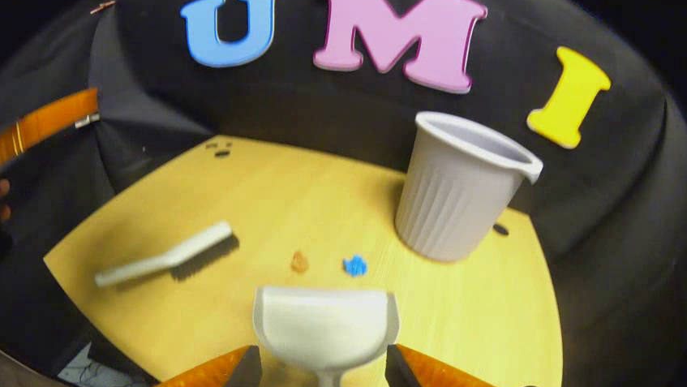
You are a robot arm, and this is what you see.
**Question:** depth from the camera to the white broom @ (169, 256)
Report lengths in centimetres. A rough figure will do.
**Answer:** The white broom @ (169, 256) sits about 32 centimetres away.

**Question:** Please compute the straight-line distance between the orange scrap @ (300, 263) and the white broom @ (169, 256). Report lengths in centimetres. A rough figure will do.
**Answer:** approx 21 centimetres

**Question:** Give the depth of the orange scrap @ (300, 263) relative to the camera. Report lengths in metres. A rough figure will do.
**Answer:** The orange scrap @ (300, 263) sits about 0.41 metres away.

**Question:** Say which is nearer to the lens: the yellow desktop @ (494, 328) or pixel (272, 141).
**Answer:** The yellow desktop @ (494, 328), it seems.

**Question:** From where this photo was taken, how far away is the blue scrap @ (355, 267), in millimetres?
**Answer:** Approximately 412 millimetres.

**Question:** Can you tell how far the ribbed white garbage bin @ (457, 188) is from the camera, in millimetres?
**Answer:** It's 364 millimetres away.

